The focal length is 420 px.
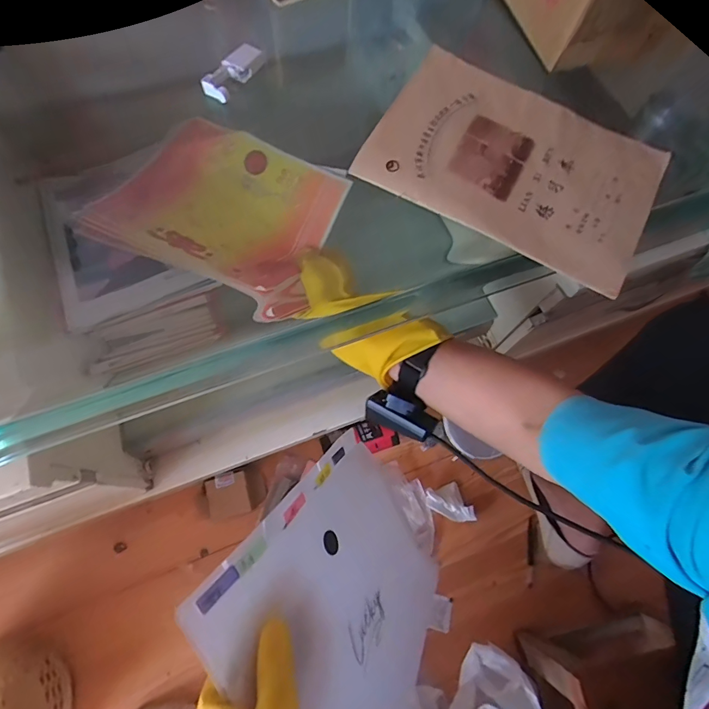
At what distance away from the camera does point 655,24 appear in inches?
13.73

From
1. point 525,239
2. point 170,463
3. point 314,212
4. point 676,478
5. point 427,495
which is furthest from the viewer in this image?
point 427,495

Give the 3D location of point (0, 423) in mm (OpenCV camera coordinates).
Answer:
(-315, 61, 371)

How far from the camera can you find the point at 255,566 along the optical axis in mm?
339

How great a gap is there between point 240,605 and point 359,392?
34.5 cm

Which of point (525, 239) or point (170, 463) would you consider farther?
point (170, 463)

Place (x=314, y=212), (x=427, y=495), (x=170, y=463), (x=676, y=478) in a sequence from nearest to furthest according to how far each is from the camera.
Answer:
(x=676, y=478), (x=314, y=212), (x=170, y=463), (x=427, y=495)

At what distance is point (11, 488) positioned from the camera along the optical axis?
1.208 ft

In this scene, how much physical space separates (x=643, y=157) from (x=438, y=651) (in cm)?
70.5

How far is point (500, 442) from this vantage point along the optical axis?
367 millimetres

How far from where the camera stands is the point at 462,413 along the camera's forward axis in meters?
0.383

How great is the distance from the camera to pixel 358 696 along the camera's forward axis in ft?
1.207

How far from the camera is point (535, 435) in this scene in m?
0.339

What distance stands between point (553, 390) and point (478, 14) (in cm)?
39.2

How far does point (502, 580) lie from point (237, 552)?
0.518 meters

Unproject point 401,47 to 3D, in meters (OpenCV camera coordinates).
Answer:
(0.052, -0.340, 0.462)

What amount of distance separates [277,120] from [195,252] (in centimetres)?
22.5

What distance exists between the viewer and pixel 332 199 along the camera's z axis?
500mm

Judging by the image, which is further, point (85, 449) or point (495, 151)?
point (85, 449)

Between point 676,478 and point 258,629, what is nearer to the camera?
point 676,478

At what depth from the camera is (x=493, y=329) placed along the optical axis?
0.672 m

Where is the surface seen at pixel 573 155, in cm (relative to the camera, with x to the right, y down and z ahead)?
(17.7, -16.1, 33.7)

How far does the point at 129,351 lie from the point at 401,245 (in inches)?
17.19
